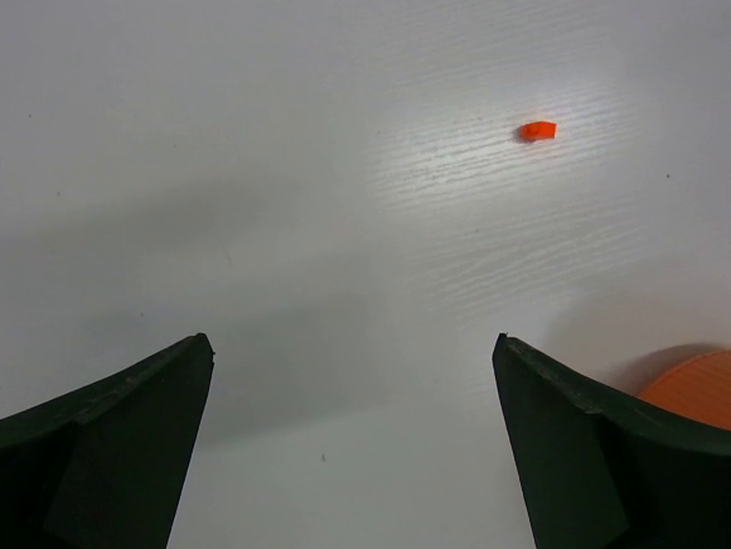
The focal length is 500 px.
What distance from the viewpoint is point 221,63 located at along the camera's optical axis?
0.841 ft

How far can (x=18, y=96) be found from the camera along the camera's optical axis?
9.93 inches

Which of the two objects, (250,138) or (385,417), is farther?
(385,417)

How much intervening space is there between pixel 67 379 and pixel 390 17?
0.26 metres

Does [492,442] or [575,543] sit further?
[492,442]

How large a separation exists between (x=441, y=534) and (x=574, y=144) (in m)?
0.25

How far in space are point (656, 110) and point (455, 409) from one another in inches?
8.11

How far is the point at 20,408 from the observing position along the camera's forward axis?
0.28 m

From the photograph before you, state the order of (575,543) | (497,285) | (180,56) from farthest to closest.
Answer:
1. (497,285)
2. (180,56)
3. (575,543)

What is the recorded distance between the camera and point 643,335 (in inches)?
11.65

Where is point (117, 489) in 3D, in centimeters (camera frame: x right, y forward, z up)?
(-4.8, 9.5, -4.2)

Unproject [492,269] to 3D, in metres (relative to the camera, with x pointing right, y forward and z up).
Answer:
(0.073, 0.283, 0.003)

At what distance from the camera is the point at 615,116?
27.4cm

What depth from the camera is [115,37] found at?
251mm

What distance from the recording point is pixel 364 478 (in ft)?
0.98

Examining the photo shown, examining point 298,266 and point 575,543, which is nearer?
point 575,543

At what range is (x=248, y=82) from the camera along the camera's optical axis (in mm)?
259

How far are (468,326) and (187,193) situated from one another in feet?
0.57

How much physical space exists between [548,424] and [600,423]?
0.076 ft

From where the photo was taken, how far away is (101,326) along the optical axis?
0.895ft

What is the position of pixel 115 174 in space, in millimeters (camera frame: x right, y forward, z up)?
(-131, 261, 52)

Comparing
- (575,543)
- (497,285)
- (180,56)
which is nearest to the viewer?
(575,543)

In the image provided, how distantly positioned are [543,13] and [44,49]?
25.7 cm
